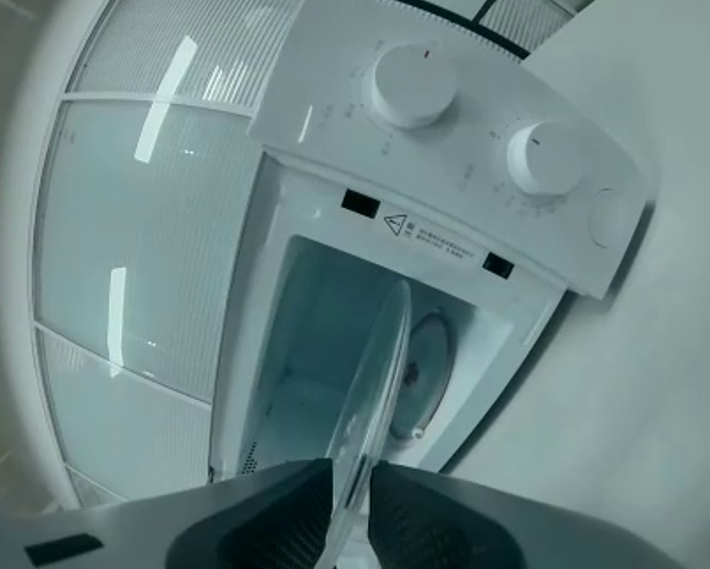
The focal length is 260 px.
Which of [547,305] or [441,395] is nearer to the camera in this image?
[547,305]

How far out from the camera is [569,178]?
0.112m

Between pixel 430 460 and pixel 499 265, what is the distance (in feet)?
0.647

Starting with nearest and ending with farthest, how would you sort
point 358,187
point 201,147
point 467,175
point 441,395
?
point 467,175, point 358,187, point 441,395, point 201,147

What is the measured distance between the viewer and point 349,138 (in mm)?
126

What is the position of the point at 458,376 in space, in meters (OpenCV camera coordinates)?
(0.100, 0.085, 0.235)

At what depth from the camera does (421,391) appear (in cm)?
29.7

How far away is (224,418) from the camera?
20.6 cm

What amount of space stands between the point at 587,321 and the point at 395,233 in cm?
16.3

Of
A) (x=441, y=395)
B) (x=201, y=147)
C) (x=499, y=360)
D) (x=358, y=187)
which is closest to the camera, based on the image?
(x=358, y=187)

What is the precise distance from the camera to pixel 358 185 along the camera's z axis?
0.156 metres

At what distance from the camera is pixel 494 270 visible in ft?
0.573

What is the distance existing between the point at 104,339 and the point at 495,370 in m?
1.391

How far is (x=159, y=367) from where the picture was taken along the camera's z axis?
907mm

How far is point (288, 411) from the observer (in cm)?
38.6

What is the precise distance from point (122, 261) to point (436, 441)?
3.887 ft

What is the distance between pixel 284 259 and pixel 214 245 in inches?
31.93

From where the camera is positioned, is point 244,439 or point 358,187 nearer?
point 358,187

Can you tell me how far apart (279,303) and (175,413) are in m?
1.171

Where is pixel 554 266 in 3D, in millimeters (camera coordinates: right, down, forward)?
(120, -14, 141)

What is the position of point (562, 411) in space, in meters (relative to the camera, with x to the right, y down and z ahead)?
(0.158, 0.089, 0.156)

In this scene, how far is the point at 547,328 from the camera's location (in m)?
0.204

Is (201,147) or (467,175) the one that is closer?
(467,175)
